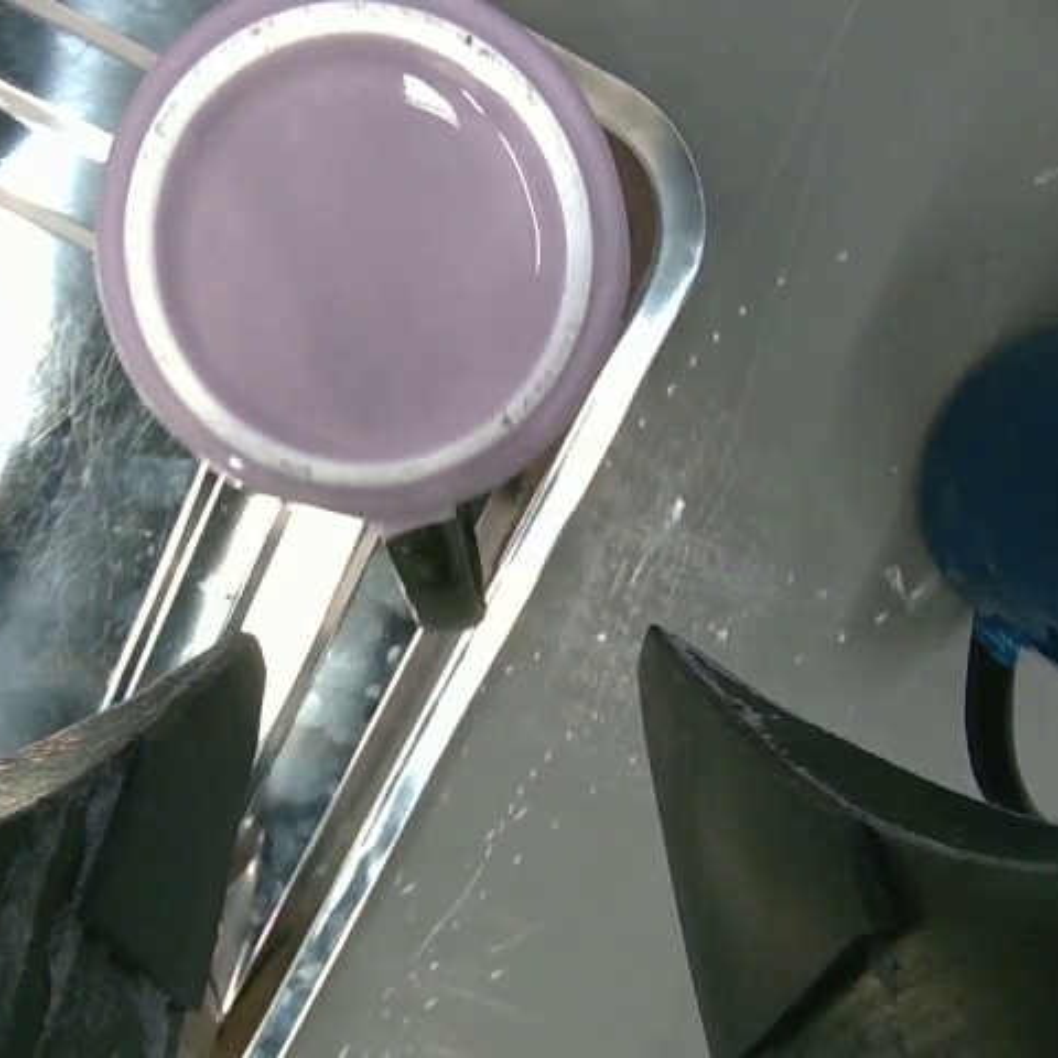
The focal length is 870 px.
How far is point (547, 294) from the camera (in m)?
0.131
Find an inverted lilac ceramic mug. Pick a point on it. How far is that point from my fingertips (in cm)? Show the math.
Where the fingertips would meet: pixel (452, 653), depth ≈ 14.9 cm
Inverted lilac ceramic mug: pixel (360, 241), depth ≈ 13.0 cm
Ahead = object depth − fingertip depth = 13.0 − 14.9 = -1.9 cm
Right of the fingertips ≈ -1.3 cm
Down from the fingertips ≈ -6.5 cm
Straight-line distance = √(ahead² + right² + down²) = √((-1.9)² + (-1.3)² + (-6.5)²) = 6.9 cm
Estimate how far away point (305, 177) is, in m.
0.128
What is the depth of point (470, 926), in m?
0.257
